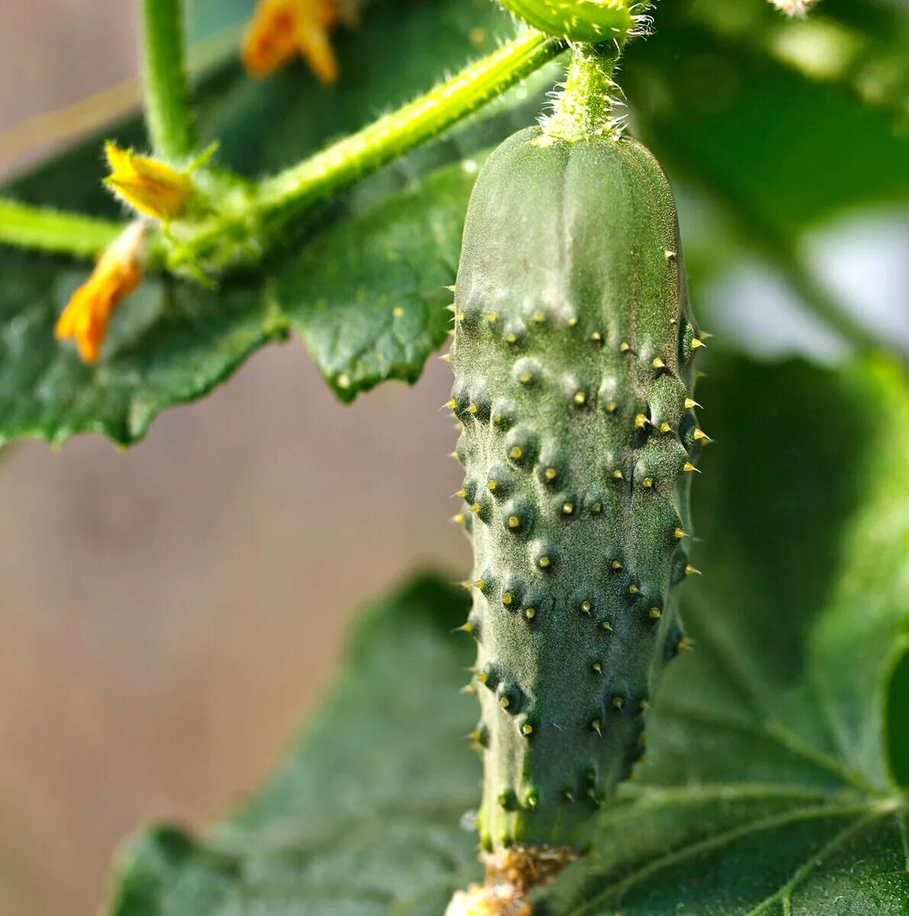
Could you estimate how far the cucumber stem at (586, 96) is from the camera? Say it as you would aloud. Twenty-two centimetres.
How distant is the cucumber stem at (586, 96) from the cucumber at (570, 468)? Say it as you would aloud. Five centimetres.
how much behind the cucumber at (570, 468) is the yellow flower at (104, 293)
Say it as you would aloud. Six centimetres.
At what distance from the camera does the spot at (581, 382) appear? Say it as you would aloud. Twenty-two centimetres.
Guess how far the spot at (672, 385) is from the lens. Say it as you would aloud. Twenty-two centimetres.
